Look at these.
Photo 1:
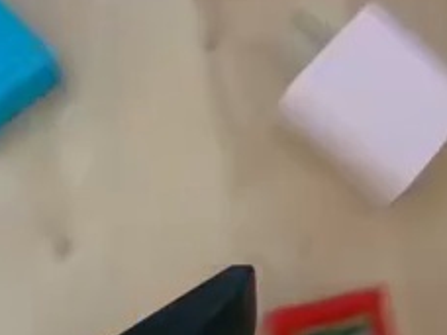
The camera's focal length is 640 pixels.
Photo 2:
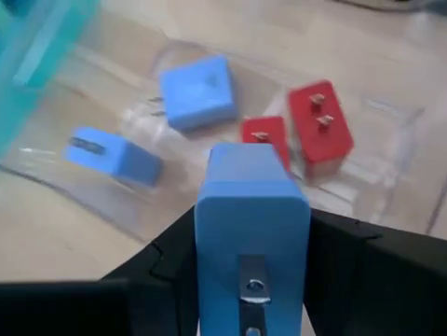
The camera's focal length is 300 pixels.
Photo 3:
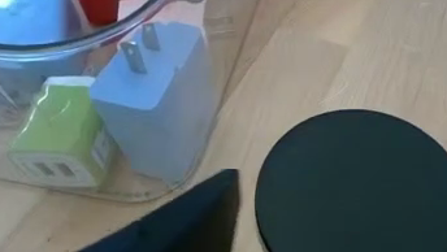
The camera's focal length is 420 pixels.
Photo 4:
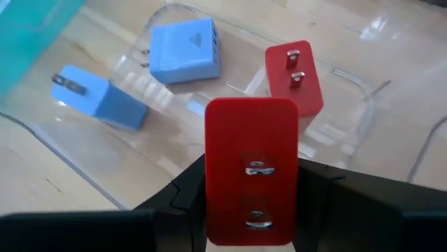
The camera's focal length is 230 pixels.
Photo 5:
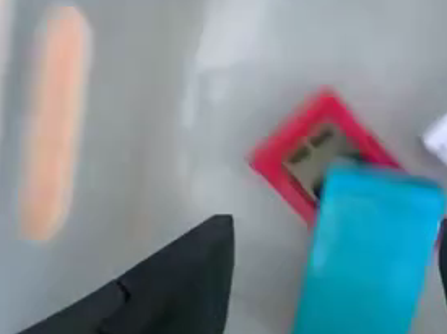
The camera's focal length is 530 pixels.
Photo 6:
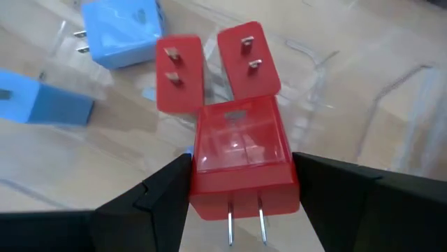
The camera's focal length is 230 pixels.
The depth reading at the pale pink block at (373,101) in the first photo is 17.5 centimeters.
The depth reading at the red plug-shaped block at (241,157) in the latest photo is 9.7 centimeters.
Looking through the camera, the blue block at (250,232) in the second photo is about 7.2 centimeters away.
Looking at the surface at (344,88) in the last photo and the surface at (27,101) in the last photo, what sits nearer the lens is the surface at (27,101) in the last photo.
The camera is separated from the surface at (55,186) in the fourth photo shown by 21.8 centimeters.
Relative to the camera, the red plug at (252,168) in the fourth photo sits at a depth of 6.9 centimeters.
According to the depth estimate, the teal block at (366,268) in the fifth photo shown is 15.1 centimeters from the camera.
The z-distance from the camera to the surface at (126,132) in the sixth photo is 19.3 centimeters.
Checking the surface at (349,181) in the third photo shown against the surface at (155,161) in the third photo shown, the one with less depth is the surface at (349,181) in the third photo shown.
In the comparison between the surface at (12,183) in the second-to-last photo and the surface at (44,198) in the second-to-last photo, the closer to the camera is the surface at (12,183) in the second-to-last photo.
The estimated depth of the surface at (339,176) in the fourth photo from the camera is 6.4 centimeters.
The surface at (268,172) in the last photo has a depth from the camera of 9.1 centimeters.
